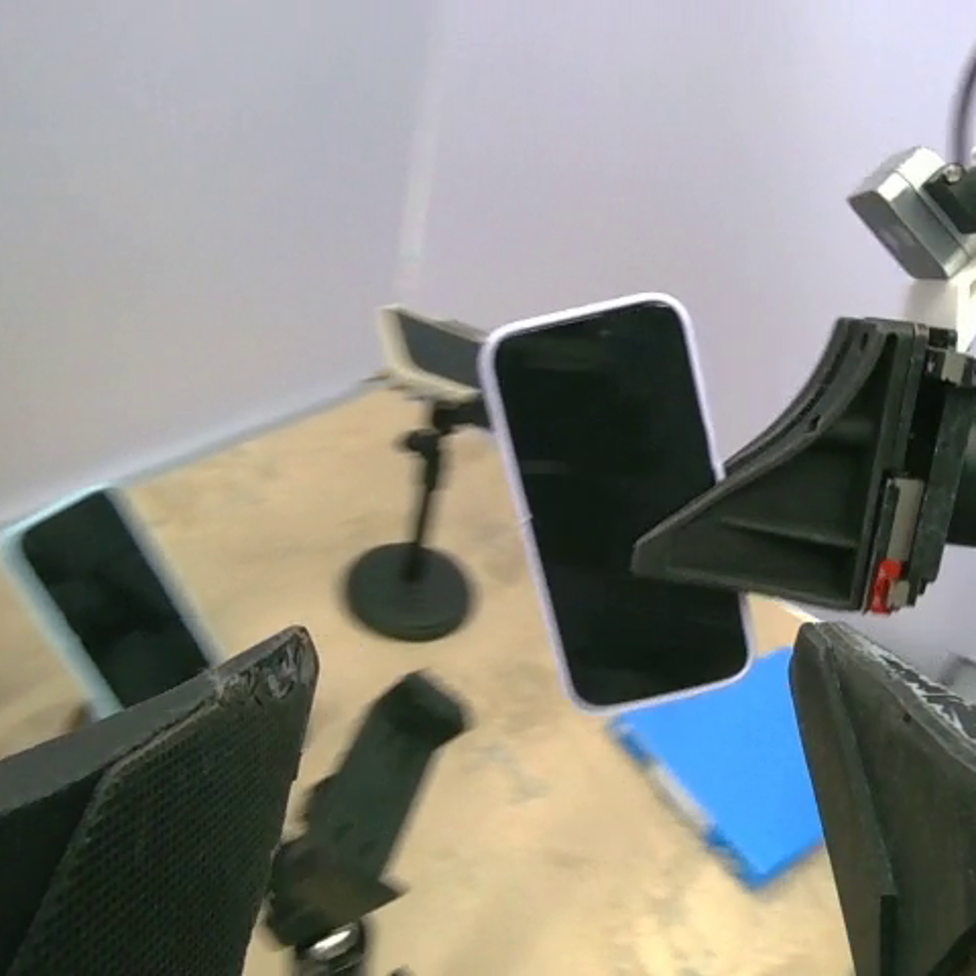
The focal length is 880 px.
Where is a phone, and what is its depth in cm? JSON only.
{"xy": [588, 371], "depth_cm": 30.8}
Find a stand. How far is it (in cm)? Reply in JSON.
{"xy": [409, 594], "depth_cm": 72.6}
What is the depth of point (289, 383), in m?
0.94
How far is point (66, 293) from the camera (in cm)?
66.4
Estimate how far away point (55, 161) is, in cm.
61.0
